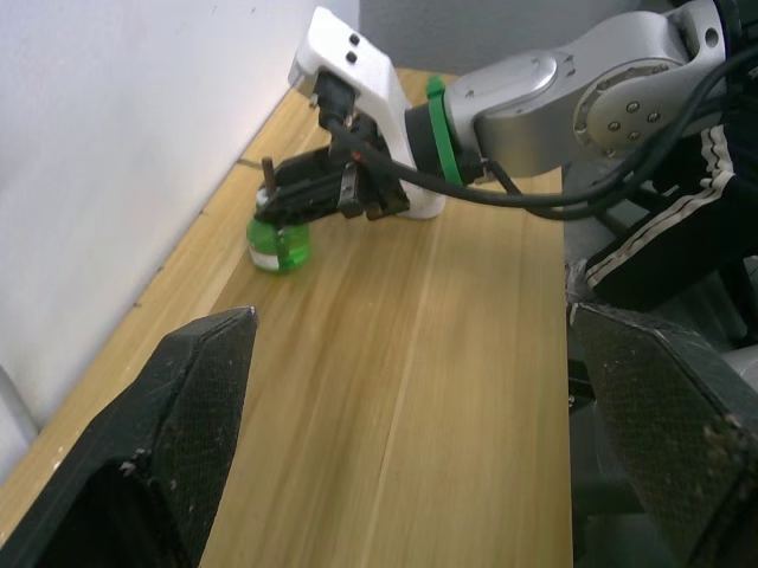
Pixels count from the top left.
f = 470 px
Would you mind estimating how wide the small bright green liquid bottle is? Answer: 4.3 cm
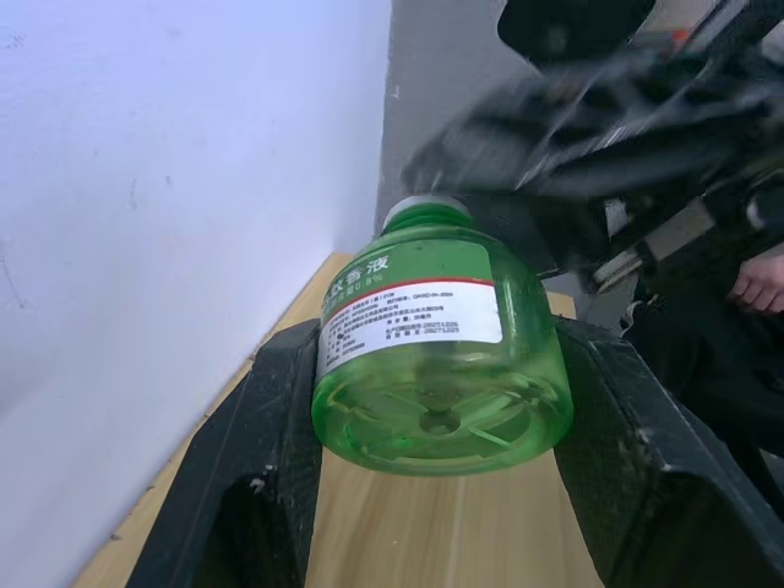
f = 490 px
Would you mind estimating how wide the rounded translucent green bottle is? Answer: 3.6 cm
